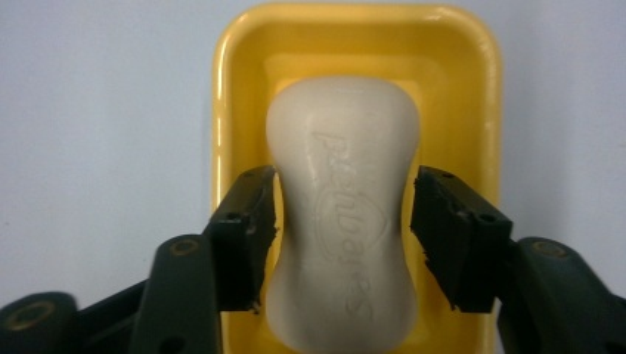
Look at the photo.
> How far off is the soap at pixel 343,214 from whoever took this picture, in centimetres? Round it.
roughly 8cm
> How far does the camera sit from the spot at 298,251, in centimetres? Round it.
roughly 8cm
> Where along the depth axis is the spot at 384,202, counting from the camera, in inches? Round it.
roughly 3in
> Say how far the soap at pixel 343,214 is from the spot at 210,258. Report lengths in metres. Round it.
roughly 0.03m
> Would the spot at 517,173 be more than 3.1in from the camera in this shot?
yep
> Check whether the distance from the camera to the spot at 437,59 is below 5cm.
nope
